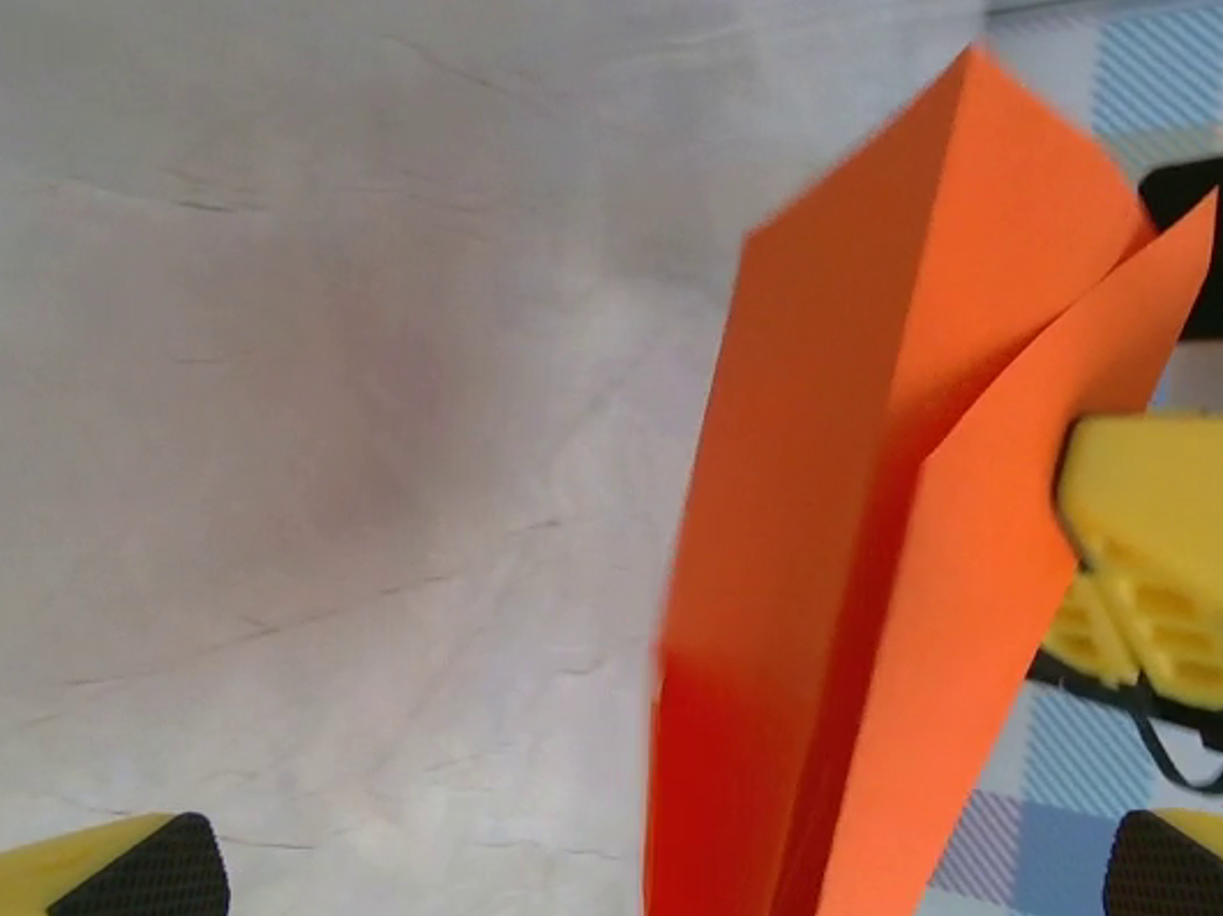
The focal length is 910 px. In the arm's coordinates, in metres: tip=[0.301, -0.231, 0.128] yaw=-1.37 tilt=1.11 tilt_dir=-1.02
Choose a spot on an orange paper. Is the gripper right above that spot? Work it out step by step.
Orange paper: at (921, 326)
Where the gripper would land: (50, 692)
Gap right in the picture: about 0.052 m
Gap up in the picture: about 0.057 m
Picture right, in the arm's axes = (cos(yaw), sin(yaw)) = (cos(-1.37), sin(-1.37)) = (0.199, -0.980)
Picture up, in the arm's axes = (-sin(yaw), cos(yaw)) = (0.980, 0.199)
Move = gap right * picture right + gap up * picture up = 0.052 * (0.199, -0.980) + 0.057 * (0.980, 0.199) = (0.066, -0.040) m
Target = tip + move = (0.301, -0.231) + (0.066, -0.040) = (0.367, -0.271) m
Distance to move = sqrt(0.066^2 + (-0.040)^2) = 0.077 m
Lined up (within 0.02 m)? 0.077 >= 0.02, so no
